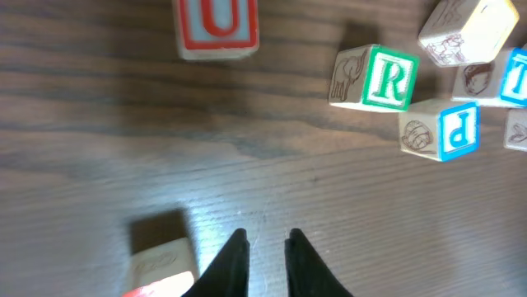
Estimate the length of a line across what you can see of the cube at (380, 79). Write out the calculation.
Physical size ≈ 4.0 cm
Edge pixels: (334, 71), (413, 86)
Size in the image = sqrt((413 - 334)^2 + (86 - 71)^2) = 80 px
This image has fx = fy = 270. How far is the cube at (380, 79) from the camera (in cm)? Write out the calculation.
Depth = focal length * physical size / size in the image = 270 * 4.0 / 80 = 13.5 cm
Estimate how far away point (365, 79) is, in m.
0.124
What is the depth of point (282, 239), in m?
0.163
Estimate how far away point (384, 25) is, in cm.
15.5
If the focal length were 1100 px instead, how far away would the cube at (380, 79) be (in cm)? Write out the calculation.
Depth = focal length * physical size / size in the image = 1100 * 4.0 / 80 = 55.0 cm
